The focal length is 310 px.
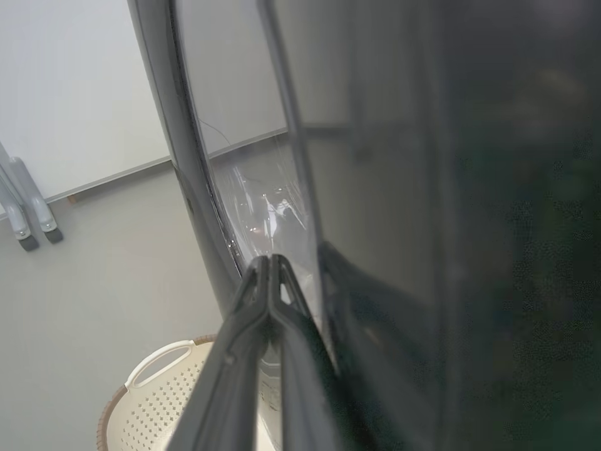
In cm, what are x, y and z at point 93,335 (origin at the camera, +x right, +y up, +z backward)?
(-45.3, -24.2, -63.7)

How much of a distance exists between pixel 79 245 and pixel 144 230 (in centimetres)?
18.8

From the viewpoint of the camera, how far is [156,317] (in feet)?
2.250

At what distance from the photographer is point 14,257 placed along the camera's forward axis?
79.8 cm

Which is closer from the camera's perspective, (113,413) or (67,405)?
(113,413)

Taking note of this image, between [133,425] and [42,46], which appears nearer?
[133,425]

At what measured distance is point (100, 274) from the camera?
0.773m

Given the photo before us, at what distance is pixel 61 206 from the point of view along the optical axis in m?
1.003

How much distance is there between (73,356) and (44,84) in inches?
28.97

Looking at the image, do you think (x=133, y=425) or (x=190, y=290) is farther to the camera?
(x=190, y=290)

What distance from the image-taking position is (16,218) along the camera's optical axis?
842 millimetres

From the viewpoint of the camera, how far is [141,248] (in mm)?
863

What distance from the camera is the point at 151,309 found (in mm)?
702

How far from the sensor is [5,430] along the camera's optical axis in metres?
0.473

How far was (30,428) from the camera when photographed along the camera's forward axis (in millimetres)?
481

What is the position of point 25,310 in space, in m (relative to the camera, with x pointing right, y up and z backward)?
(-0.652, -0.203, -0.667)

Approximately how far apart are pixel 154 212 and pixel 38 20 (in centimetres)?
59.6

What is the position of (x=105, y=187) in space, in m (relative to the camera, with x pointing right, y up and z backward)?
(-0.746, 0.145, -1.121)

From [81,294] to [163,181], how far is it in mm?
571

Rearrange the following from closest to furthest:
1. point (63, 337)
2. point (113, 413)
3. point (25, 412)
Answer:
point (113, 413)
point (25, 412)
point (63, 337)

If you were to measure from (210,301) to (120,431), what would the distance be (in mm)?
344

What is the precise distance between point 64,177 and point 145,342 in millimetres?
683

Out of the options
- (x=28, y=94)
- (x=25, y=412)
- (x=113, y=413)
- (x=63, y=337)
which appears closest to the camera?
(x=113, y=413)
